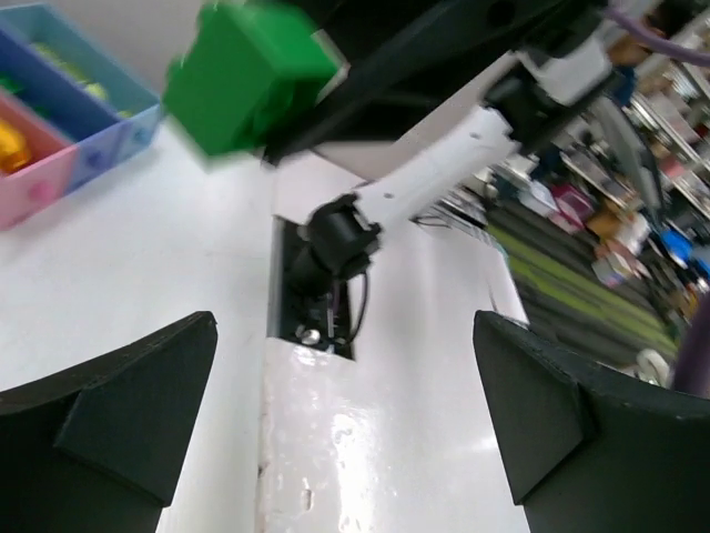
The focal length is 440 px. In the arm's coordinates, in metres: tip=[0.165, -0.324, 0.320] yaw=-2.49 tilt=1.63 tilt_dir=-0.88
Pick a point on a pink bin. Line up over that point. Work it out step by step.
Pink bin: at (36, 185)
Spot straight below the gripper: (123, 518)
Error right in the image ~ -0.172 m
Error up in the image ~ 0.234 m
Image right, in the arm's axes = (cos(yaw), sin(yaw)) = (cos(-2.49), sin(-2.49)) = (-0.795, -0.606)
Image up, in the arm's axes = (-sin(yaw), cos(yaw)) = (0.606, -0.795)
Move = error right * image right + error up * image up = -0.172 * (-0.795, -0.606) + 0.234 * (0.606, -0.795) = (0.279, -0.082) m
Target = tip + move = (0.165, -0.324) + (0.279, -0.082) = (0.444, -0.406) m
Distance to move = sqrt(0.279**2 + (-0.082)**2) = 0.291 m
Already lined up (within 0.02 m)? 0.291 >= 0.02, so no
